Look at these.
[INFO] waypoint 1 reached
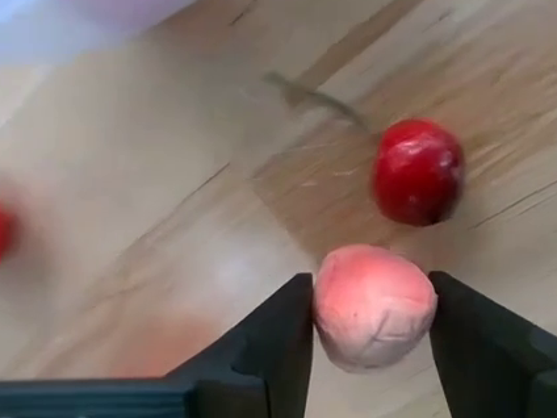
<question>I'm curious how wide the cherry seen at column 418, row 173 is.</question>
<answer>0.019 m</answer>
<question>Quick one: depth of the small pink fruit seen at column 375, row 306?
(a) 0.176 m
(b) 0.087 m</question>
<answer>b</answer>
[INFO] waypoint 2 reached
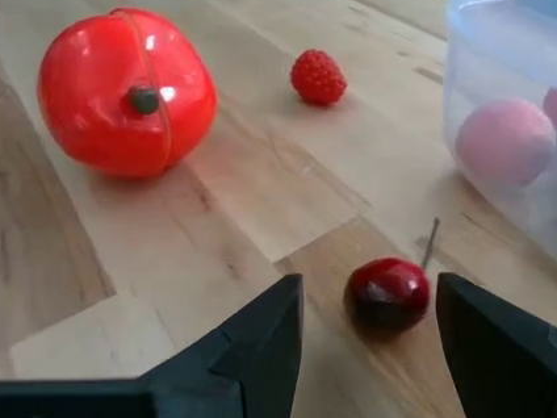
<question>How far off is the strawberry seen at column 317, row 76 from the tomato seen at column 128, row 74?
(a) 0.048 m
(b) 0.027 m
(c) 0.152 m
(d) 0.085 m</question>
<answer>d</answer>
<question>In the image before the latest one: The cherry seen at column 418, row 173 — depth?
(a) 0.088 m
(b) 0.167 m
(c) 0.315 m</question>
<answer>a</answer>
